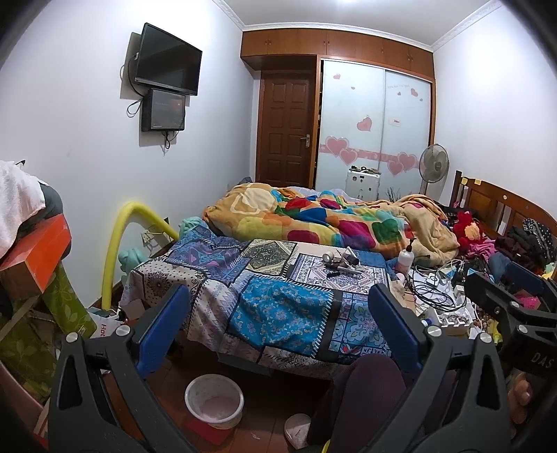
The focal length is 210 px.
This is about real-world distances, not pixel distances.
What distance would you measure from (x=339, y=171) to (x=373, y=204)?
120.5 centimetres

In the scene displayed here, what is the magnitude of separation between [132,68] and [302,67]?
2.434 m

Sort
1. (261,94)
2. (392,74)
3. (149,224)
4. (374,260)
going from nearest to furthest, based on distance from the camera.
1. (374,260)
2. (149,224)
3. (392,74)
4. (261,94)

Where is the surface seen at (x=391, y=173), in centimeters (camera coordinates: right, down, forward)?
(141.3, -64.2, 236.0)

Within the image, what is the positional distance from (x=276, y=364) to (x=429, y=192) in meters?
2.678

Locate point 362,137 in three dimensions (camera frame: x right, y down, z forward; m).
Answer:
(1.012, -1.054, 2.285)

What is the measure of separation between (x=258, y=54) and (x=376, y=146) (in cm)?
191.7

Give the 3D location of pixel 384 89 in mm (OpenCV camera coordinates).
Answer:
(1299, -1666, 1996)

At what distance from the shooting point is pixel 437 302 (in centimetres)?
58.9

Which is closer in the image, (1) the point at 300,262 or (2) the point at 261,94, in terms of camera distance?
(1) the point at 300,262

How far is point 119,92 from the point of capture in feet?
2.620

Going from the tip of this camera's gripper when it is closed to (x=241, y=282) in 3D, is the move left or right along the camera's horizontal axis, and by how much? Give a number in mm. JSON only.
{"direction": "left", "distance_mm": 114}

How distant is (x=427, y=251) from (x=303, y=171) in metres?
2.504

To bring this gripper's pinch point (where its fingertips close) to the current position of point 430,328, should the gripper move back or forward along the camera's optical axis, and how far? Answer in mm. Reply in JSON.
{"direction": "back", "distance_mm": 61}

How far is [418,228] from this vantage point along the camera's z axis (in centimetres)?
94.7

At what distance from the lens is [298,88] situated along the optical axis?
272.1 centimetres

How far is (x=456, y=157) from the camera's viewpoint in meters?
1.591

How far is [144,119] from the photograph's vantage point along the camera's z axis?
1.052 metres

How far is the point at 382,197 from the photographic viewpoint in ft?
8.078

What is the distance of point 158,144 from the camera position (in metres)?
1.295

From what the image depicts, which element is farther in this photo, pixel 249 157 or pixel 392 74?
pixel 249 157

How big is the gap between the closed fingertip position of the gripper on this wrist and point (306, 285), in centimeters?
52.2

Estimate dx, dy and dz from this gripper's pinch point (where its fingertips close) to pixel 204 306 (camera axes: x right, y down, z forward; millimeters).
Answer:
(-205, 189, 405)

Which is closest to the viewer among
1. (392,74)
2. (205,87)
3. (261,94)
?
(205,87)

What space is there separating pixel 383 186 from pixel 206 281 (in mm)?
2482

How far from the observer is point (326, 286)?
0.624 metres

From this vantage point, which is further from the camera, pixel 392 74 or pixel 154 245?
pixel 392 74
